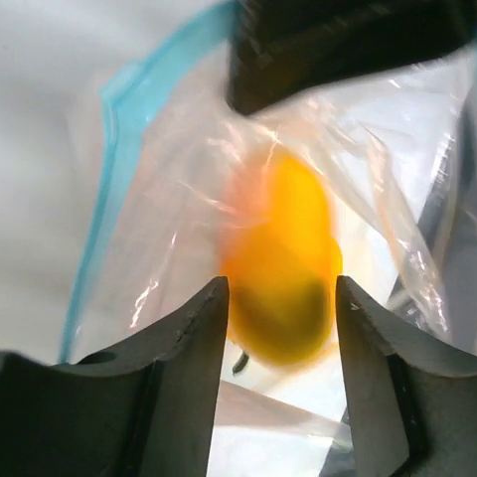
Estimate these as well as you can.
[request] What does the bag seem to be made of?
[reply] Clear plastic
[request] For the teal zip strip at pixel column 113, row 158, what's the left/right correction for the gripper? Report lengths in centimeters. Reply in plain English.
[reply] It's 10.1 cm to the left.
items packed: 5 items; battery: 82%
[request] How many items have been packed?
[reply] 5 items
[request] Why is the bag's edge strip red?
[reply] The strip along the bag's edge is actually light blue, not red.
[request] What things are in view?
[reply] A clear bag with a blue edge, a yellow-orange object with a small dark green tip near it, and dark gripper parts.
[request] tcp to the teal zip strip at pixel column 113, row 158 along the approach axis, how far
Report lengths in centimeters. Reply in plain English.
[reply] Approx. 11.1 cm.
